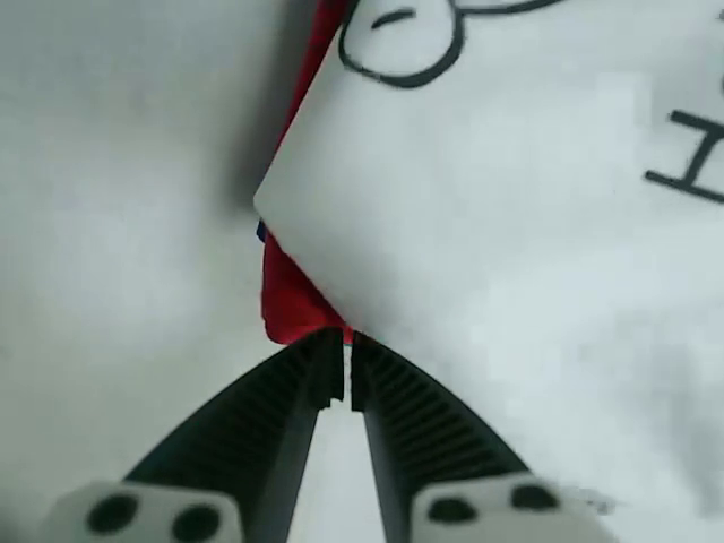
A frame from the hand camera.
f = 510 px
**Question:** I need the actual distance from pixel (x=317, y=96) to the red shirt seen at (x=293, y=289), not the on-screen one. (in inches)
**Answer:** approx. 1.8 inches

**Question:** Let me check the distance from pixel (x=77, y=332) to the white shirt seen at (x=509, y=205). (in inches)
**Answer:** approx. 6.5 inches

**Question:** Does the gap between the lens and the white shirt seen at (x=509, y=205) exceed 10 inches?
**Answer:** nope

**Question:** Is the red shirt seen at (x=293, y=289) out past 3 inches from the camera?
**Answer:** yep

